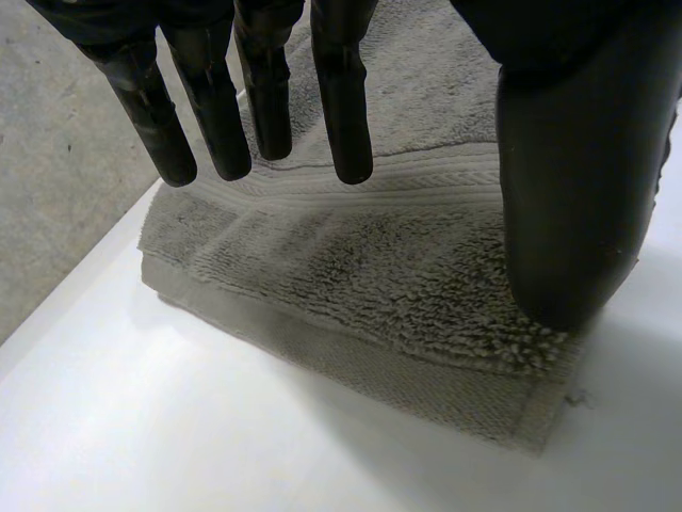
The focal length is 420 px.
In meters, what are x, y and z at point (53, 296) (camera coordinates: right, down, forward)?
(-0.354, 0.045, 0.509)

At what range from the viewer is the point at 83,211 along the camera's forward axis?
0.54 metres

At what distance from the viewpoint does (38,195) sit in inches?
20.09

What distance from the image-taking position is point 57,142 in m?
0.51

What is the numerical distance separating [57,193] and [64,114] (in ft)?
0.32

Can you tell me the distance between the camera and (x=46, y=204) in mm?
516

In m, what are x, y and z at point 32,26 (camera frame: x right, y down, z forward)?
(-0.354, -0.267, 0.475)

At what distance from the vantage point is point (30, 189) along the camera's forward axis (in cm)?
50.5

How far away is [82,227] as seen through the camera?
54.3 cm

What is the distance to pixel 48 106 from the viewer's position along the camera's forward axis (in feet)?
1.63

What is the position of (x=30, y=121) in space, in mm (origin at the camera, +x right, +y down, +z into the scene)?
(-369, -164, 491)

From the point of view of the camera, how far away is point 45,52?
485 mm

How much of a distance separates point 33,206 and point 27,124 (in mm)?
97

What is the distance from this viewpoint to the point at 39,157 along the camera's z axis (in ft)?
1.65
